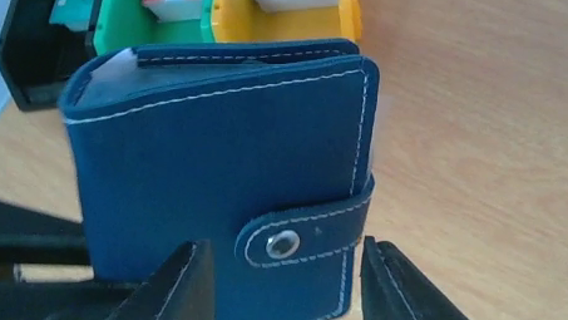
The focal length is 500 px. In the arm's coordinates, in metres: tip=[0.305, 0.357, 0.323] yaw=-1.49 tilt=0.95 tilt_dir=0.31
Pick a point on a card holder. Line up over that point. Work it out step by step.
Card holder: at (225, 160)
Where the gripper would land: (355, 297)
Offset right in the image ≈ -0.019 m
Offset up in the image ≈ 0.028 m
Image right, in the arm's axes = (cos(yaw), sin(yaw)) = (cos(-1.49), sin(-1.49)) = (0.081, -0.997)
Image up, in the arm's axes = (-sin(yaw), cos(yaw)) = (0.997, 0.081)
Move = offset right × image right + offset up × image up = -0.019 × (0.081, -0.997) + 0.028 × (0.997, 0.081) = (0.026, 0.021) m
New position = tip + move = (0.305, 0.357) + (0.026, 0.021) = (0.331, 0.378) m
Length of the move = √(0.026² + 0.021²) = 0.033 m
Lined up before the move (within 0.02 m)? 0.033 ≥ 0.02, so no
